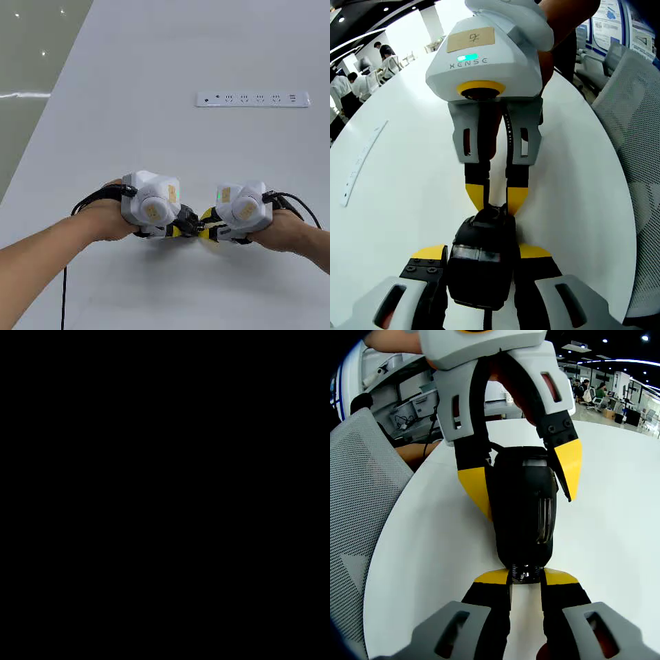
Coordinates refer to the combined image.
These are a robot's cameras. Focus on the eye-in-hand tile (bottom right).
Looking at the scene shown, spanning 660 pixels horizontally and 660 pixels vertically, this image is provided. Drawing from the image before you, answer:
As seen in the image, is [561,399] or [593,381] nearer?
[561,399]

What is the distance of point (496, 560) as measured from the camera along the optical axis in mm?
131

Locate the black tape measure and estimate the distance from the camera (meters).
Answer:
(524, 510), 0.094 meters

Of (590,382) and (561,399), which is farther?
(590,382)

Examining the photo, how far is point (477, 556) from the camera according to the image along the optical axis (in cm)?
13.7

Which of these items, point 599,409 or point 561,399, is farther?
point 599,409

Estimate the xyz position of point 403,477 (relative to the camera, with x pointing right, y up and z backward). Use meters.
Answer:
(-0.195, 0.038, -0.270)

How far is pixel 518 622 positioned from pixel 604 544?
4.53 inches

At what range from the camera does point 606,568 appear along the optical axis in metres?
0.099

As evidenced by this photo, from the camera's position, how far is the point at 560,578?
8.0 cm

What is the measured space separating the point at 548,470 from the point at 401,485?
0.936ft

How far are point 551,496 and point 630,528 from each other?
0.134 meters

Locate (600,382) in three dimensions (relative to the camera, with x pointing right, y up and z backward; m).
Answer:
(3.460, 4.164, -3.130)

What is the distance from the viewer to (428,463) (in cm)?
29.8

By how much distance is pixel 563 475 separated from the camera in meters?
0.101

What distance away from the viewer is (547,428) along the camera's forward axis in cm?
9.0

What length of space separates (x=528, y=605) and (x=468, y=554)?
0.075 m

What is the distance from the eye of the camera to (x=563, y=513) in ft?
0.512
